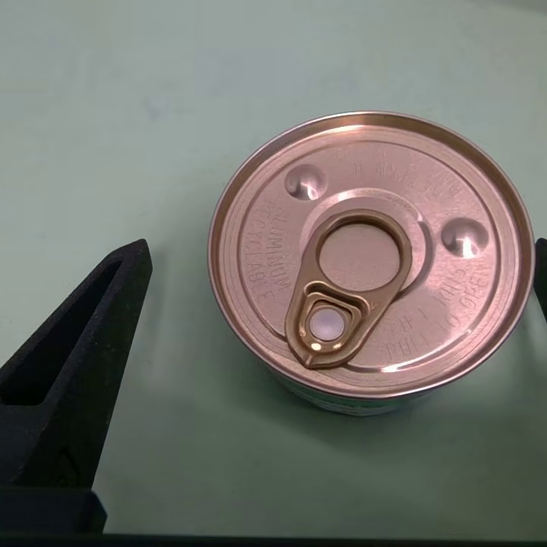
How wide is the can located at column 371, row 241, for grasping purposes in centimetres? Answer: 6.5 centimetres.
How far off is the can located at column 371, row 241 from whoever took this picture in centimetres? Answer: 10.4 centimetres.
